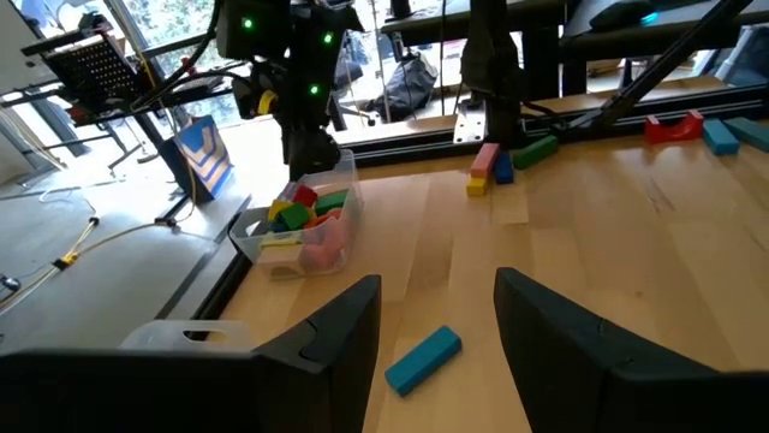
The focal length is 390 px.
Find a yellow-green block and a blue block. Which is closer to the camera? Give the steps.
Yellow-green block: at (476, 184), depth: about 55.2 cm
Blue block: at (439, 348), depth: about 36.2 cm
Depths: 36.2 < 55.2
Closer: blue block
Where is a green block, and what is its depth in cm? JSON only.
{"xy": [541, 149], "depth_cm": 57.9}
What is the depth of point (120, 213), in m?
2.98
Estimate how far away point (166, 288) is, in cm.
206.3
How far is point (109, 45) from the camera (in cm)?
189.5
